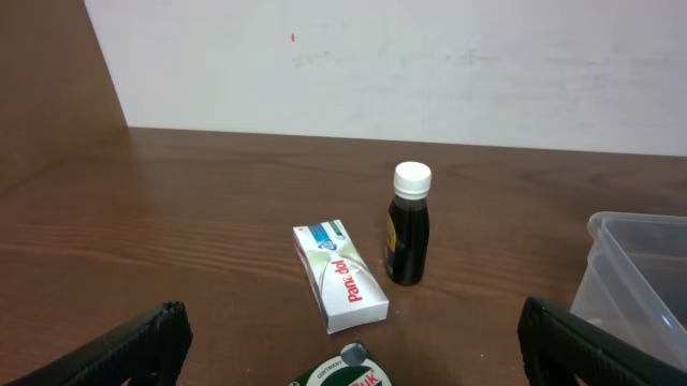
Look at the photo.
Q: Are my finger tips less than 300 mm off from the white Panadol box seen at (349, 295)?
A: Yes
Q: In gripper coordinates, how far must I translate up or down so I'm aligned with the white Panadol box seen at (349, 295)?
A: 122 mm down
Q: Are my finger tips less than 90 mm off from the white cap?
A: No
